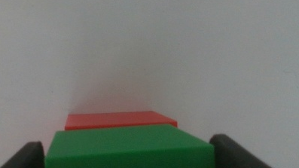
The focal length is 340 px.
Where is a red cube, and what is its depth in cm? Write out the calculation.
Pixel: (120, 121)
Opposite edges: (66, 121), (171, 118)
Size in the image = √((171 - 66)² + (121 - 118)²) = 105 px
True size ≈ 6.0 cm
Depth = focal length × true size / size in the image = 340 × 6.0 / 105 = 19.4 cm
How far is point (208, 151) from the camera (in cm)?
11.1
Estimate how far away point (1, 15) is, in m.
0.190
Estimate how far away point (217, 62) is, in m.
0.203
